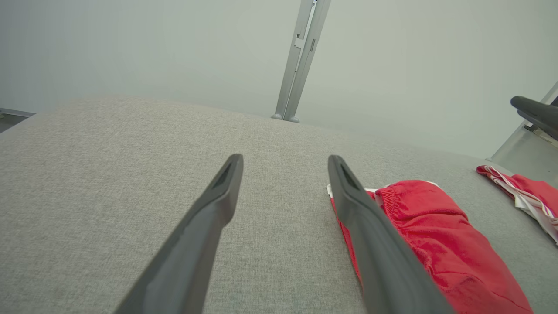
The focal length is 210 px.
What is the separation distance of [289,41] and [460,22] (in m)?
0.519

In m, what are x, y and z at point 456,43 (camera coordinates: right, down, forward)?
(0.558, -0.334, 0.644)

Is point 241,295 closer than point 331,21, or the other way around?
point 241,295

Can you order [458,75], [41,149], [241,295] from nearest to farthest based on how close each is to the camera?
1. [241,295]
2. [41,149]
3. [458,75]

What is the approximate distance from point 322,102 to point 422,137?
0.449m

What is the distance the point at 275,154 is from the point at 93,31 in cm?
68.6

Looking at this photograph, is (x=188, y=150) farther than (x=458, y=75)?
No

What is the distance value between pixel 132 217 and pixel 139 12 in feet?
2.061

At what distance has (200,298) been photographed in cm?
6.2

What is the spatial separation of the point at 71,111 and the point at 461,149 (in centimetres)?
124.3

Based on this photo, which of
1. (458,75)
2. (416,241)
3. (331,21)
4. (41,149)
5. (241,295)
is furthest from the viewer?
(458,75)

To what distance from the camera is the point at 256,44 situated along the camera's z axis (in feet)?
2.061

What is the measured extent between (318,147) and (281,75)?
0.399 metres

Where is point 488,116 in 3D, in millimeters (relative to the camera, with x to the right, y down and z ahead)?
(819, -129, 796)

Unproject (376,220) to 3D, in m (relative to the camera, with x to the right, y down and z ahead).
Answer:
(0.032, 0.024, 0.070)

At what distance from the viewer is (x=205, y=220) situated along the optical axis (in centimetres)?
7.0

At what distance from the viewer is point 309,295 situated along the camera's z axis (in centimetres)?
17.6

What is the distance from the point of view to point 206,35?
60.8cm

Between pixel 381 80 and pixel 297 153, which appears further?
pixel 381 80

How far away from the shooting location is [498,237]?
0.286 m

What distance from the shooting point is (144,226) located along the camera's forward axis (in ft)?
0.623

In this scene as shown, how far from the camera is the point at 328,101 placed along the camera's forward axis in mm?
740

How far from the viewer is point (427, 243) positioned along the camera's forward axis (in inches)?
7.23
